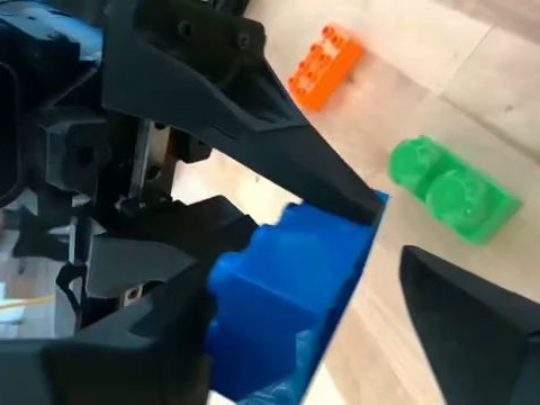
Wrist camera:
Which way, right or left in the image, would the orange block at (x=338, y=51) be shoved if the green block at (x=467, y=201) were pushed straight into it?
left
Is a leftward move in the image the correct choice for getting from the green block at (x=467, y=201) to the orange block at (x=338, y=51)?
yes
If a lamp at the camera lit two equally pale objects, which would get more light, the green block at (x=467, y=201) or the orange block at (x=338, y=51)?
the green block
